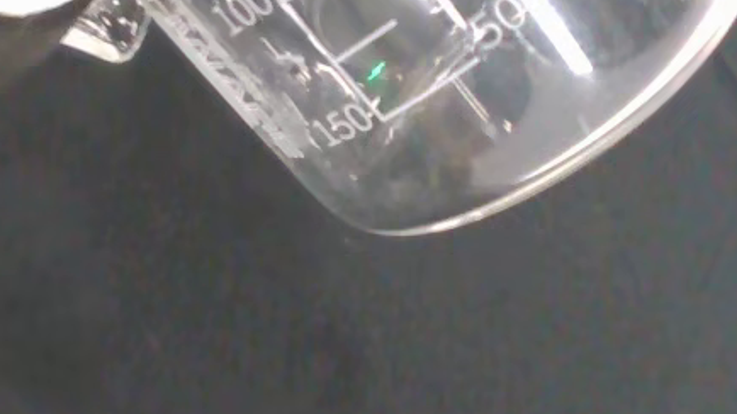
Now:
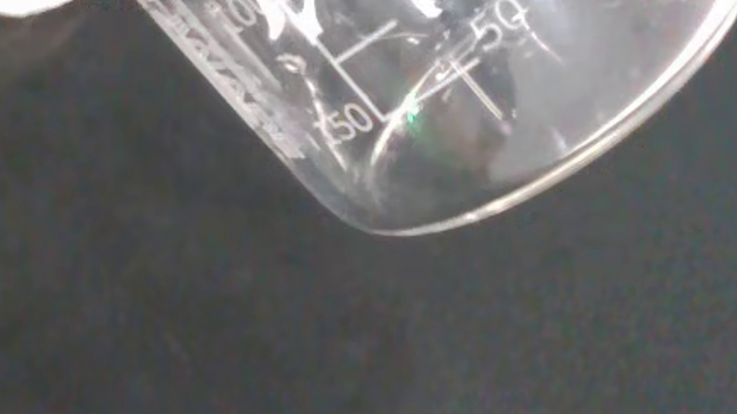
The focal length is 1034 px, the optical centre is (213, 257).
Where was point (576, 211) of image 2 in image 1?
[522, 256]
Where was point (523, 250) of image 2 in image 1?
[473, 288]
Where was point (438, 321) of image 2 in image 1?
[392, 347]
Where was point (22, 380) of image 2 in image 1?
[10, 364]
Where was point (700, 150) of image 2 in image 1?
[632, 212]
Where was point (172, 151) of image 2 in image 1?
[176, 150]
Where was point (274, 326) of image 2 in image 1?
[247, 336]
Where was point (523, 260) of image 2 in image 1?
[472, 297]
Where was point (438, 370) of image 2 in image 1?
[385, 394]
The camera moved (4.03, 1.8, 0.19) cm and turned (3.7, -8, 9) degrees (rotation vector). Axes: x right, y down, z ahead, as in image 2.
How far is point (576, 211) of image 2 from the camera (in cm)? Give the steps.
In image 1: (522, 256)
Lens distortion: small
Without the rotation = (522, 256) rotated by (-3.7, 8, -9) degrees = (688, 262)
Disparity in x = 688 − 576 = 112 px
Pixels from centre = 688 − 213 = 475 px
Depth = (focal length × move right − pixels from centre × move ahead) / disparity = (1034 × 4.03 − 475 × 0.19) / 112 = (4167.02 − 90.25) / 112 = 4076.77 / 112 = 36.4 cm
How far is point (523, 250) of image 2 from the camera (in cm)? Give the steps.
In image 1: (473, 288)
Lens distortion: small
Without the rotation = (473, 288) rotated by (-3.7, 8, -9) degrees = (641, 303)
Disparity in x = 641 − 523 = 118 px
Pixels from centre = 641 − 213 = 428 px
Depth = (focal length × move right − pixels from centre × move ahead) / disparity = (1034 × 4.03 − 428 × 0.19) / 118 = (4167.02 − 81.32) / 118 = 4085.7 / 118 = 34.6 cm
